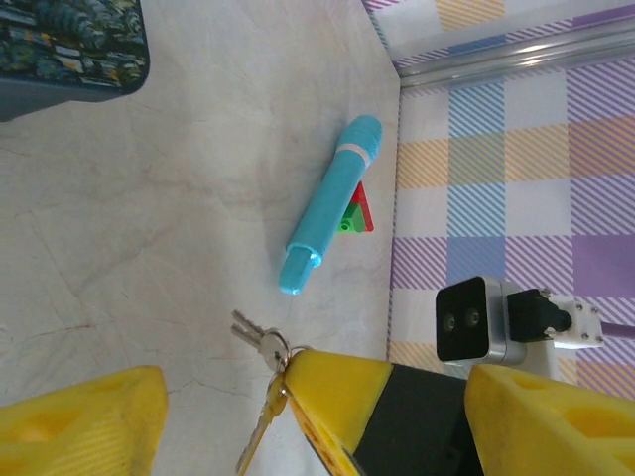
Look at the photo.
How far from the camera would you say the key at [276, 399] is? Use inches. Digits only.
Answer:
6.1
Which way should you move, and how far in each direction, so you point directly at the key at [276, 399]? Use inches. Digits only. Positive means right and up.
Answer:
-0.6, -2.1
